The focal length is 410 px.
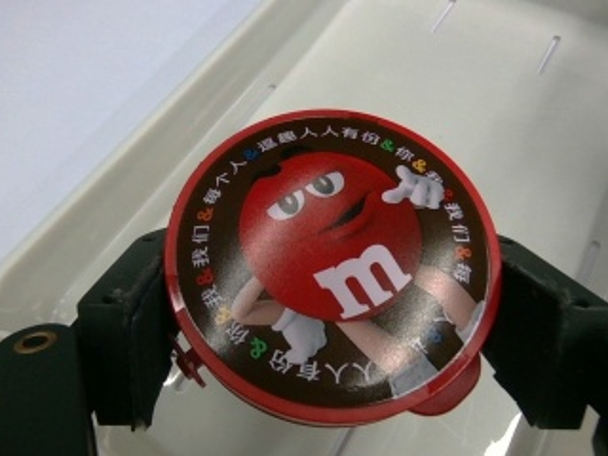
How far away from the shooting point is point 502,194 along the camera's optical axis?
20.5 cm

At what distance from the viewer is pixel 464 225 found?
0.238 feet

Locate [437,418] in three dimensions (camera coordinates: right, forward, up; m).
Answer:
(0.052, 0.163, -0.075)

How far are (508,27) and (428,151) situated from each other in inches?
8.85

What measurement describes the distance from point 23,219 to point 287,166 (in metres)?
0.187

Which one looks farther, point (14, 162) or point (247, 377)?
point (14, 162)

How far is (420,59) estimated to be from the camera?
0.240 metres

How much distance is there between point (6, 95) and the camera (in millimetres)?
236

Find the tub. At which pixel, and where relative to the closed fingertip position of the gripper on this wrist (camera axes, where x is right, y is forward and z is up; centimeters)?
(333, 261), offset (0.1, -4.5, 0.2)

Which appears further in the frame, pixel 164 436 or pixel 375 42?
pixel 375 42

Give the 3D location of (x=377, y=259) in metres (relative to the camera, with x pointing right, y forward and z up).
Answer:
(0.012, 0.069, -0.005)

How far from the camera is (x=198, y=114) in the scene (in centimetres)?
20.2

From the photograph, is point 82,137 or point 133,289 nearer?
point 133,289

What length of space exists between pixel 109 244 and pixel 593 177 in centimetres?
23.8

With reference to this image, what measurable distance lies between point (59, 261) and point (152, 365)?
123mm

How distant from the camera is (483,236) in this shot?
7.2cm

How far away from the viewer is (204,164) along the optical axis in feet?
0.251

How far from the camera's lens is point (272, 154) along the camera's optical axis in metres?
0.077
